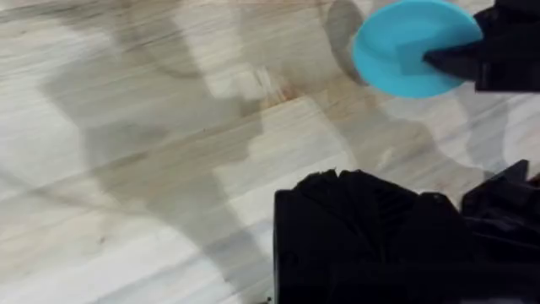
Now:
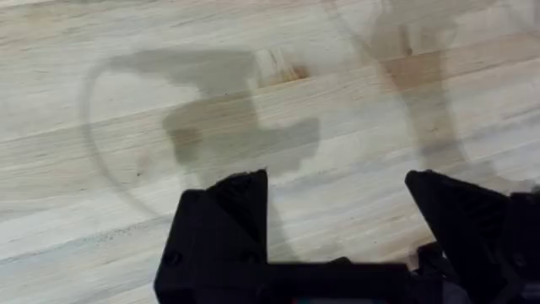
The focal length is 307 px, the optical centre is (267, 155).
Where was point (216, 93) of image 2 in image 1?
[191, 130]
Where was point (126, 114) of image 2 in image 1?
[73, 173]
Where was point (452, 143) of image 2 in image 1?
[432, 145]
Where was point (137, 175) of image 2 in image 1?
[101, 241]
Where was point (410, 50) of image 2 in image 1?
hidden
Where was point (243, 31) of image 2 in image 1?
[220, 50]
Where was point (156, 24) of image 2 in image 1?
[101, 50]
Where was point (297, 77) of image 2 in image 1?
[285, 99]
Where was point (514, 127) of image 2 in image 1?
[481, 123]
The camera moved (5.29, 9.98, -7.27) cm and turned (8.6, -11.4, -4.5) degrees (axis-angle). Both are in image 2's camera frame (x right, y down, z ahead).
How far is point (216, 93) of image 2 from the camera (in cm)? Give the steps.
In image 1: (191, 130)
Lens distortion: small
Corrected for the turn = (191, 130) rotated by (-8.6, 11.4, 4.5) degrees = (254, 173)
Parallax in y = 173 - 93 = 80 px
Pixels from centre = 173 - 155 = 18 px
Depth = (focal length * move down - pixels from centre * move ahead) / parallax = (307 * 9.98 - 18 * (-7.27)) / 80 = (3063.86 - (-130.86)) / 80 = 3194.72 / 80 = 39.9 cm
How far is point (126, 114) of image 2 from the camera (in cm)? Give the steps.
In image 1: (73, 173)
Lens distortion: small
Corrected for the turn = (73, 173) rotated by (-8.6, 11.4, 4.5) degrees = (145, 204)
Parallax in y = 204 - 114 = 90 px
Pixels from centre = 204 - 155 = 49 px
Depth = (focal length * move down - pixels from centre * move ahead) / parallax = (307 * 9.98 - 49 * (-7.27)) / 90 = (3063.86 - (-356.23)) / 90 = 3420.09 / 90 = 38.0 cm
